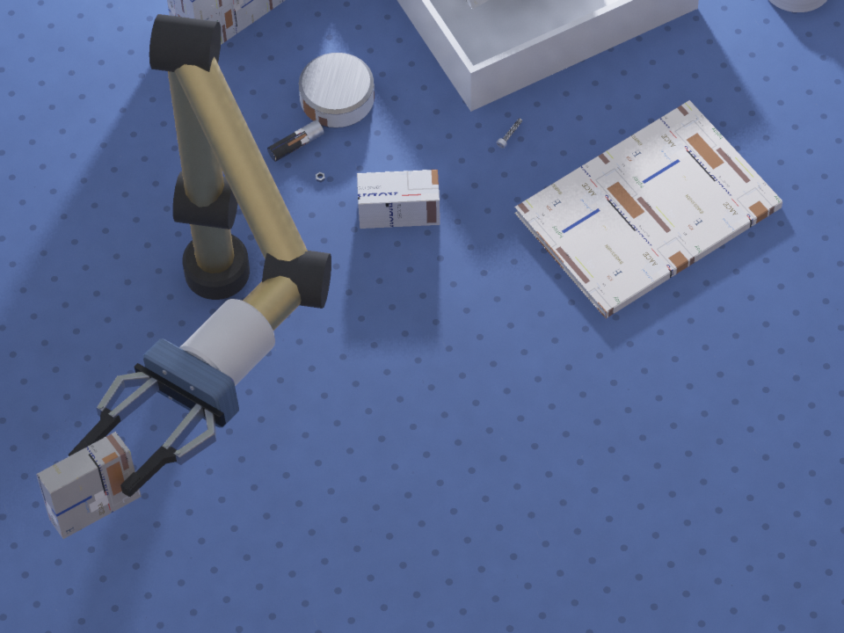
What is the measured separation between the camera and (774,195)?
3.080 metres

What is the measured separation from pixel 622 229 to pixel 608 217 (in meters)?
0.021

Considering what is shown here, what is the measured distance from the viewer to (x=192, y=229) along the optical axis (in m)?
2.954

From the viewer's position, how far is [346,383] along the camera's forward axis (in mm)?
2985

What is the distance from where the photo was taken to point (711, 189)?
3085 millimetres

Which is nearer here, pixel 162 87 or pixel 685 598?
pixel 685 598

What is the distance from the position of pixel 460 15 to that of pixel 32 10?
19.61 inches

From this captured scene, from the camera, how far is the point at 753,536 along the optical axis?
9.464ft

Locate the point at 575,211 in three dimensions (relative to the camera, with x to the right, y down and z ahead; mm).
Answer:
(169, -116, 3074)

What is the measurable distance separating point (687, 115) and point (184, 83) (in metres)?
0.689

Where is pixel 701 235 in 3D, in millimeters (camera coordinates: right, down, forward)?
(306, -89, 3056)

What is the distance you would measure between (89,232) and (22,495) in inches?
12.95

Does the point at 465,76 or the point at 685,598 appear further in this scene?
the point at 465,76

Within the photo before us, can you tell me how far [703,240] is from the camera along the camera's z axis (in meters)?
3.052

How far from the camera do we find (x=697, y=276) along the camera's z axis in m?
3.045

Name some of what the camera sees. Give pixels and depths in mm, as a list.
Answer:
- bolt (508, 134): 3133 mm
- book (648, 208): 3074 mm

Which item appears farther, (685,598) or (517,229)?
(517,229)

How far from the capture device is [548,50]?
3138mm
